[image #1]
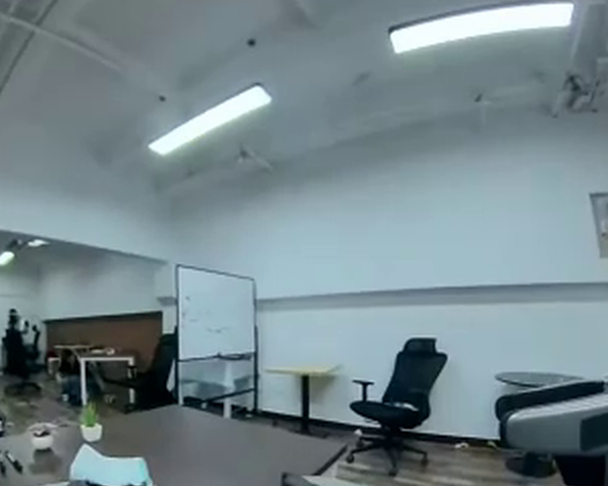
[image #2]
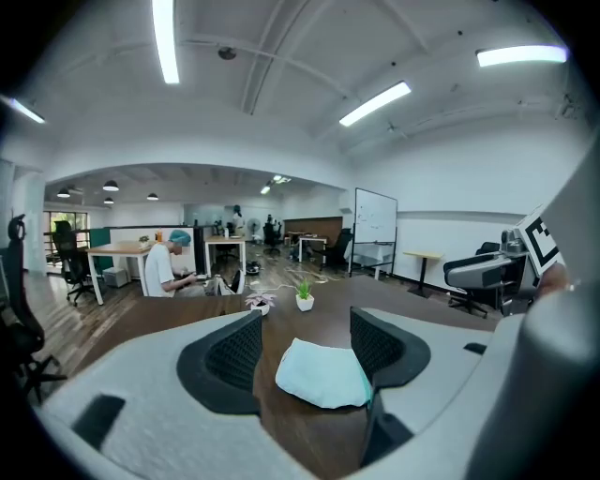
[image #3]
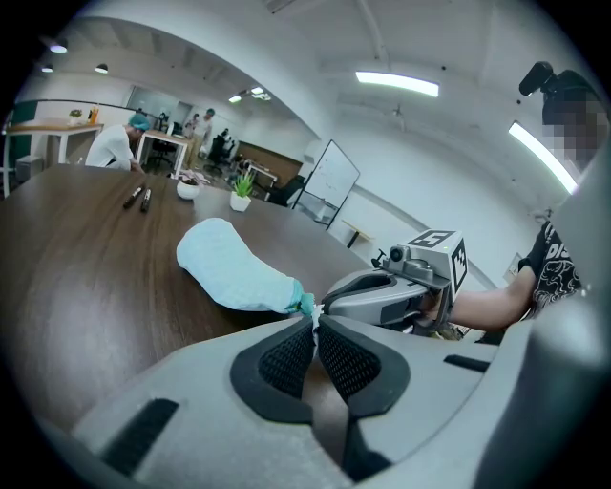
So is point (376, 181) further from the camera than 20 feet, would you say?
No
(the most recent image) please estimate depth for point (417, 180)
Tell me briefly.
Point (417, 180) is at a depth of 7.4 feet.
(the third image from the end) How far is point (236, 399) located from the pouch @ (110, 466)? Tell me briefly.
Going straight from point (236, 399) to the pouch @ (110, 466) covers 10.7 feet.
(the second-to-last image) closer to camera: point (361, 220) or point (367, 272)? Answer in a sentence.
Looking at point (361, 220) and point (367, 272), the camera sits closer to point (361, 220).
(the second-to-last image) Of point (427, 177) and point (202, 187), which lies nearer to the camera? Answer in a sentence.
When point (427, 177) and point (202, 187) are compared by distance to the camera, the closer is point (427, 177).
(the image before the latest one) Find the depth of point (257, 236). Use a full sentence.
The distance between the camera and point (257, 236) comes out to 16.3 feet.
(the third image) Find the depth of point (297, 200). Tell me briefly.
The camera is separated from point (297, 200) by 7.3 feet.
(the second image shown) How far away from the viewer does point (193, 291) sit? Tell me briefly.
The camera is separated from point (193, 291) by 3.9 feet.
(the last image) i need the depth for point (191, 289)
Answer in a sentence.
From where the picture was taken, point (191, 289) is about 0.5 feet away.
